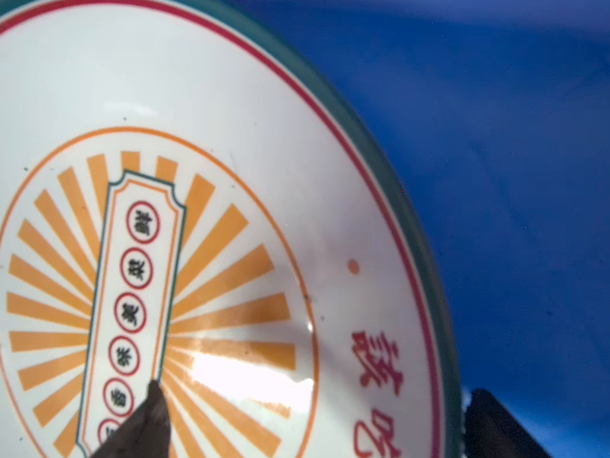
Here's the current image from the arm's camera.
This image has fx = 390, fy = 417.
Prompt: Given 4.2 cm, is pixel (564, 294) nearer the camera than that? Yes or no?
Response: no

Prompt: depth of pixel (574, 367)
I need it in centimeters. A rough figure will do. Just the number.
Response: 10

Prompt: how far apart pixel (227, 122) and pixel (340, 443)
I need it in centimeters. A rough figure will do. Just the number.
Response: 8

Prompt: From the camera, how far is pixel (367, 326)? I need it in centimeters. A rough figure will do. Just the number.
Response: 10

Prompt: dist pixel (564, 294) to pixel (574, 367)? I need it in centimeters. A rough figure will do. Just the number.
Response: 2

